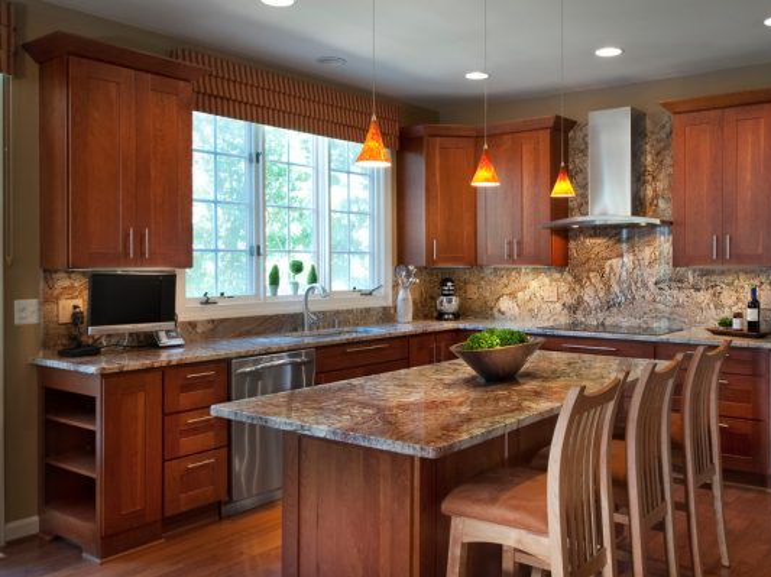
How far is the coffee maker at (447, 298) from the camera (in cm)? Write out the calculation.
Edges: (449, 277), (447, 320)
Physical size: about 34.7 cm
Size in the image = sqrt((449 - 447)^2 + (320 - 277)^2) = 43 px
Focal length: about 730 px
Distance = focal length * physical size / size in the image = 730 * 34.7 / 43 = 589.1 cm
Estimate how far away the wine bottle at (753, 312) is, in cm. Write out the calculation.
Edges: (753, 285), (753, 333)
Physical size: about 29.5 cm
Size in the image = 333 - 285 = 48 px
Distance = focal length * physical size / size in the image = 730 * 29.5 / 48 = 448.6 cm
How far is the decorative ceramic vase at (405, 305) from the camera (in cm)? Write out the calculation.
Edges: (404, 287), (404, 323)
Physical size: about 27.5 cm
Size in the image = 323 - 287 = 36 px
Distance = focal length * physical size / size in the image = 730 * 27.5 / 36 = 557.6 cm
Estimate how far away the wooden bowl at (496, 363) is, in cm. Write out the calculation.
Edges: (450, 349), (542, 342)
Physical size: about 36.5 cm
Size in the image = sqrt((542 - 450)^2 + (349 - 342)^2) = 92 px
Distance = focal length * physical size / size in the image = 730 * 36.5 / 92 = 289.6 cm
